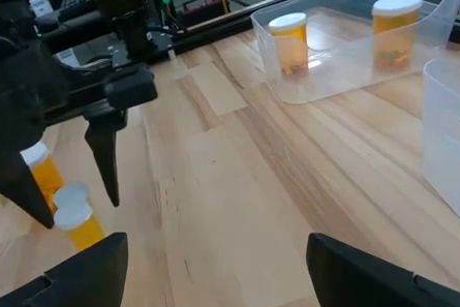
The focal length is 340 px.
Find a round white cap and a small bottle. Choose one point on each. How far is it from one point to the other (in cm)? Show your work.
Round white cap: pixel (287, 22), depth ≈ 38.8 cm
Small bottle: pixel (39, 160), depth ≈ 32.6 cm
Offset across the image ≈ 30.8 cm
Depth offset = 38.8 − 32.6 = 6.2 cm
Straight-line distance = √(offset across the image² + depth offset²) = √(30.8² + 6.2²) = 31.4 cm
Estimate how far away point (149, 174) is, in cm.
36.5
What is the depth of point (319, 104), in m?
0.373
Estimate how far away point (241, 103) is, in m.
0.428
